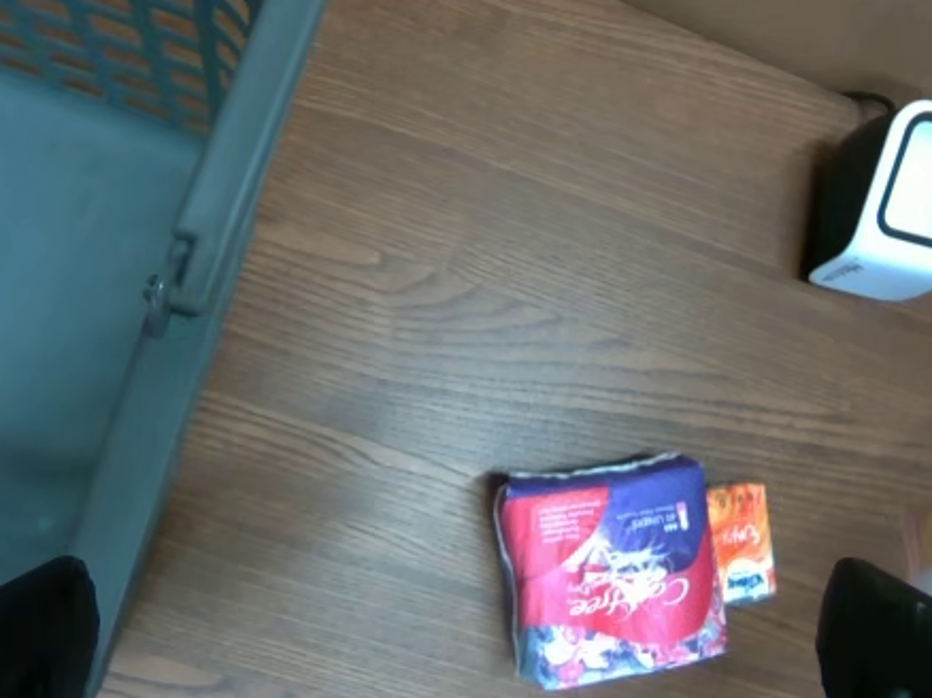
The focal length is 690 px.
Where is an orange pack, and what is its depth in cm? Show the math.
Location: (737, 513)
Edge pixels: (735, 486), (748, 600)
Apparent span = √((748 − 735)² + (600 − 486)²) = 115 px
Actual span ≈ 7.4 cm
Depth = focal length × actual span / apparent span = 690 × 7.4 / 115 = 44.4 cm
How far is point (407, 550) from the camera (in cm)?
45.2
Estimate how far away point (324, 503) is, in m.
0.447
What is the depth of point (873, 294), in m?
0.527
